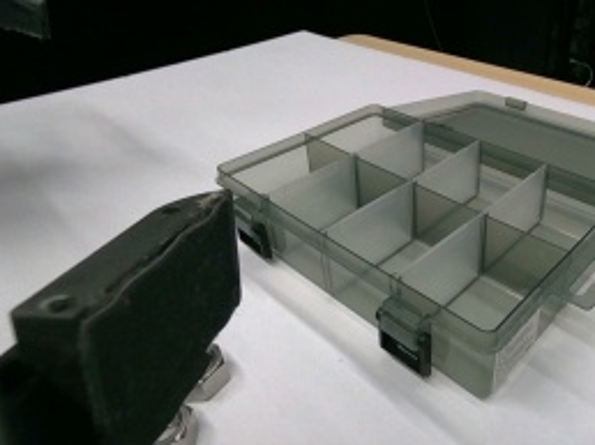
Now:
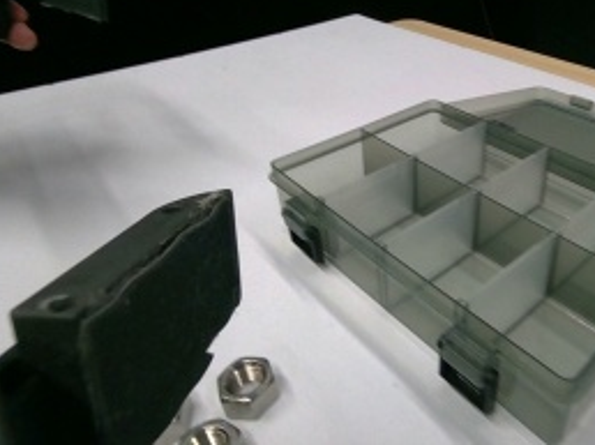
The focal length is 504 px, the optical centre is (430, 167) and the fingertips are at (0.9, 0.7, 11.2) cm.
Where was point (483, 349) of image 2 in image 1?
[415, 314]
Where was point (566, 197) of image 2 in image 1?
[500, 187]
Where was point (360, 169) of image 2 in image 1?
[305, 169]
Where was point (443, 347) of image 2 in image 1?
[381, 317]
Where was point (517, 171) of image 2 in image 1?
[450, 163]
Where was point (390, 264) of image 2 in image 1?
[331, 249]
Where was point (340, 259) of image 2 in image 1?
[287, 253]
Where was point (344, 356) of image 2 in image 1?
[293, 339]
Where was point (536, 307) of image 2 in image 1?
[471, 284]
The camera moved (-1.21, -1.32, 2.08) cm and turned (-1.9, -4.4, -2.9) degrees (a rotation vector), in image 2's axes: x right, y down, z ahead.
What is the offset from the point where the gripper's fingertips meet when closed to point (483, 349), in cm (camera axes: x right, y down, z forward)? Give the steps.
Same point in image 1: (415, 314)
Lens distortion: small
Corrected for the turn = (415, 314) rotated by (1.9, 4.4, 2.9) degrees = (447, 296)
Parallax in y = 296 - 349 = -53 px
Pixels from centre = 296 - 167 = 129 px
Depth = (focal length · move down - pixels from centre · move ahead) / parallax = (504 · (-1.32) - 129 · 2.08) / (-53) = (-665.28 - 268.32) / (-53) = -933.6 / (-53) = 17.6 cm
Right of the camera = (x - centre x) · depth / focal length = (483 - 430) · 17.6 / 504 = 1.9 cm
Down from the camera = (y - centre y) · depth / focal length = (349 - 167) · 17.6 / 504 = 6.4 cm
Offset = (right, down, depth) - fingertips = (1.9, 6.4, 17.6) - (0.9, 0.7, 11.2) = (1.0, 5.7, 6.4) cm
Would the fingertips close on that exact spot? no
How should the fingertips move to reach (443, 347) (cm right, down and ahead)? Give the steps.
Same point in image 1: (381, 317)
Lens distortion: small
Corrected for the turn = (381, 317) rotated by (1.9, 4.4, 2.9) degrees = (413, 297)
Parallax in y = 297 - 347 = -50 px
Pixels from centre = 297 - 167 = 130 px
Depth = (focal length · move down - pixels from centre · move ahead) / parallax = (504 · (-1.32) - 130 · 2.08) / (-50) = (-665.28 - 270.4) / (-50) = -935.68 / (-50) = 18.7 cm
Right of the camera = (x - centre x) · depth / focal length = (443 - 430) · 18.7 / 504 = 0.5 cm
Down from the camera = (y - centre y) · depth / focal length = (347 - 167) · 18.7 / 504 = 6.7 cm
Offset = (right, down, depth) - fingertips = (0.5, 6.7, 18.7) - (0.9, 0.7, 11.2) = (-0.4, 6.0, 7.5) cm
Would the fingertips close on that exact spot? no
